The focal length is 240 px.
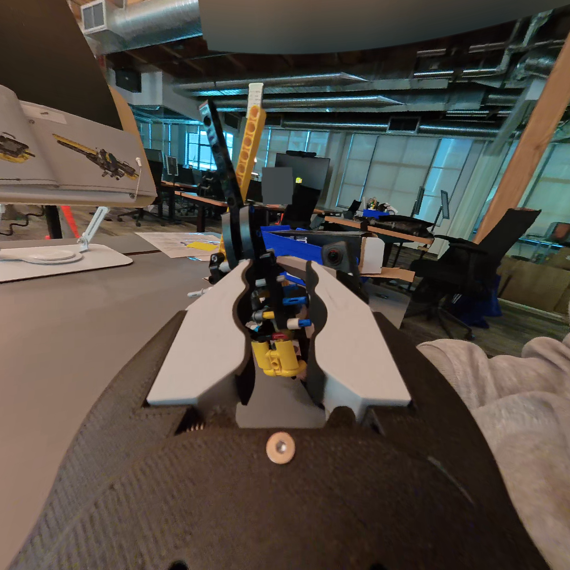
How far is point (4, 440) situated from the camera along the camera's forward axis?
0.171m

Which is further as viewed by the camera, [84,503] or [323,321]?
[323,321]

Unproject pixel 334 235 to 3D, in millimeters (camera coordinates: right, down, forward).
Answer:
(104, -105, 506)

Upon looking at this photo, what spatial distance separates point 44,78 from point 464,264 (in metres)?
2.340

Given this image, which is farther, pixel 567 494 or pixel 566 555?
pixel 567 494

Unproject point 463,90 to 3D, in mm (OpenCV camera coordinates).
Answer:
(2948, -3213, 3954)

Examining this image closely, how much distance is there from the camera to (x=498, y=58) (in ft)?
10.188

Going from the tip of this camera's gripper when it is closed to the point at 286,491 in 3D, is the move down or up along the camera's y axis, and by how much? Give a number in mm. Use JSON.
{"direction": "down", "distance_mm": 53}

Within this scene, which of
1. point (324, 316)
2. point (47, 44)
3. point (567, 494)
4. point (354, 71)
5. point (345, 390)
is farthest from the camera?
point (354, 71)

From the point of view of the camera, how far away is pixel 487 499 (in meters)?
0.046

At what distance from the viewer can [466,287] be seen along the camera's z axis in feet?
5.969

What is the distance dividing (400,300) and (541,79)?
429.0 cm

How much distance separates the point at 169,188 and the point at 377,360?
476.8 cm

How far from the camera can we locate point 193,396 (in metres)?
0.064

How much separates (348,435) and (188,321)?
64 millimetres

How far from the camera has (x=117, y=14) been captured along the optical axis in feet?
10.992

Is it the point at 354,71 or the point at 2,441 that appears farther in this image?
the point at 354,71

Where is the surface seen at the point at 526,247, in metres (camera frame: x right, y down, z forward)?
(4.303, -0.665, 4.266)

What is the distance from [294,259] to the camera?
0.193 metres

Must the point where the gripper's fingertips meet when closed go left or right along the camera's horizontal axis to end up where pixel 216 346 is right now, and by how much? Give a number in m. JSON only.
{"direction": "left", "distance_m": 0.022}

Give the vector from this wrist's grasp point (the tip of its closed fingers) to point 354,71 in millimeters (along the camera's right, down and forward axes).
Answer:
(1195, -3633, 3936)

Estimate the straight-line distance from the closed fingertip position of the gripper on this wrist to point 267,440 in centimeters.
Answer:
11.2

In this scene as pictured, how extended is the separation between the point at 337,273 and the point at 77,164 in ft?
1.485

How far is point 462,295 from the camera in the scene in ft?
7.103

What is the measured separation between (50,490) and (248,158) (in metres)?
0.243

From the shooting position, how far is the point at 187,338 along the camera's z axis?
0.081 meters

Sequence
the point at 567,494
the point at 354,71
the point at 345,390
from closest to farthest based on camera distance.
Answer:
the point at 345,390
the point at 567,494
the point at 354,71
